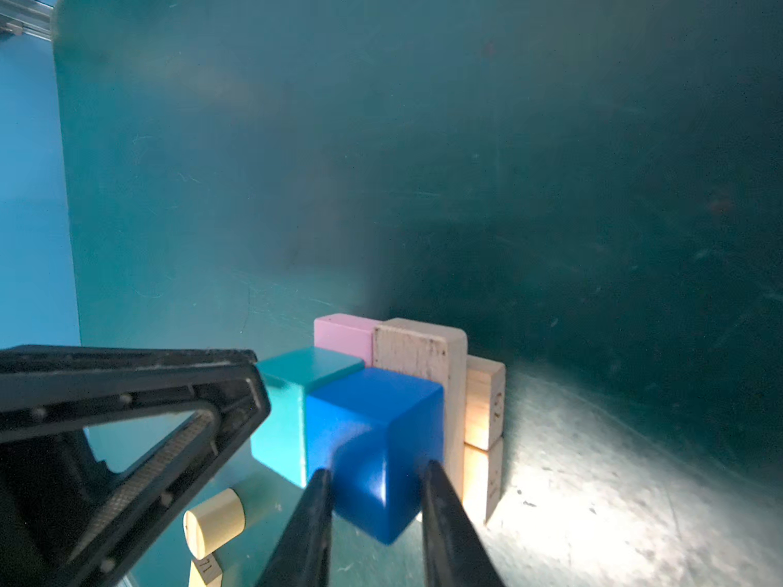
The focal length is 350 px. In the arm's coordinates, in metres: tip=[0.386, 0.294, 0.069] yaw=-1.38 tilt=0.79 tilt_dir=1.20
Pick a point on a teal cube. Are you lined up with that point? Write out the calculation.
Teal cube: pixel (299, 372)
Where the gripper would land, going straight down: (362, 485)
Error right in the image ~ -0.027 m
Error up in the image ~ 0.024 m
Image right, in the arm's axes = (cos(yaw), sin(yaw)) = (cos(-1.38), sin(-1.38)) = (0.190, -0.982)
Image up, in the arm's axes = (-sin(yaw), cos(yaw)) = (0.982, 0.190)
Move = error right * image right + error up * image up = -0.027 * (0.190, -0.982) + 0.024 * (0.982, 0.190) = (0.018, 0.031) m
Goal = tip + move = (0.386, 0.294) + (0.018, 0.031) = (0.404, 0.325) m
Length of the move = sqrt(0.018**2 + 0.031**2) = 0.036 m
Lined up (within 0.02 m)? 0.036 >= 0.02, so no
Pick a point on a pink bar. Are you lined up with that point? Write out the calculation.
Pink bar: pixel (344, 333)
Where the gripper would land, going straight down: (362, 485)
Error right in the image ~ -0.029 m
Error up in the image ~ 0.031 m
Image right, in the arm's axes = (cos(yaw), sin(yaw)) = (cos(-1.38), sin(-1.38)) = (0.190, -0.982)
Image up, in the arm's axes = (-sin(yaw), cos(yaw)) = (0.982, 0.190)
Move = error right * image right + error up * image up = -0.029 * (0.190, -0.982) + 0.031 * (0.982, 0.190) = (0.025, 0.034) m
Goal = tip + move = (0.386, 0.294) + (0.025, 0.034) = (0.411, 0.328) m
Length of the move = sqrt(0.025**2 + 0.034**2) = 0.042 m
Lined up (within 0.02 m)? 0.042 >= 0.02, so no
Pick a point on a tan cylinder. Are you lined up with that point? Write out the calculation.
Tan cylinder: pixel (213, 521)
Where the gripper would land, going straight down: (362, 485)
Error right in the image ~ -0.164 m
Error up in the image ~ -0.109 m
Image right, in the arm's axes = (cos(yaw), sin(yaw)) = (cos(-1.38), sin(-1.38)) = (0.190, -0.982)
Image up, in the arm's axes = (-sin(yaw), cos(yaw)) = (0.982, 0.190)
Move = error right * image right + error up * image up = -0.164 * (0.190, -0.982) + (-0.109) * (0.982, 0.190) = (-0.138, 0.140) m
Goal = tip + move = (0.386, 0.294) + (-0.138, 0.140) = (0.248, 0.434) m
Length of the move = sqrt((-0.138)**2 + 0.140**2) = 0.197 m
Lined up (within 0.02 m)? 0.197 >= 0.02, so no
